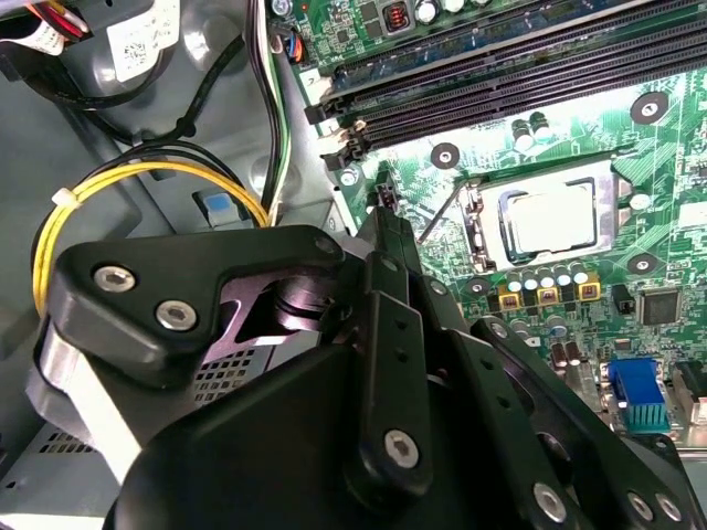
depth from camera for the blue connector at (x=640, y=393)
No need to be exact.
Depth: 22 centimeters.
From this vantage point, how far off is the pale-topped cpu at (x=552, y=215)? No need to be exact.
Roughly 19 centimeters from the viewpoint.
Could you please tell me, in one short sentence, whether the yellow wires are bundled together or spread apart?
The yellow wires are bundled together.
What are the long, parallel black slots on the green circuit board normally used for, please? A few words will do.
Holding memory modules
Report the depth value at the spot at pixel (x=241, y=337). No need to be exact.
Its depth is about 10 centimeters.
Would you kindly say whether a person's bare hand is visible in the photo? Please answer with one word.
No
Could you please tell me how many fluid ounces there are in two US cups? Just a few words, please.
16 US fluid ounces
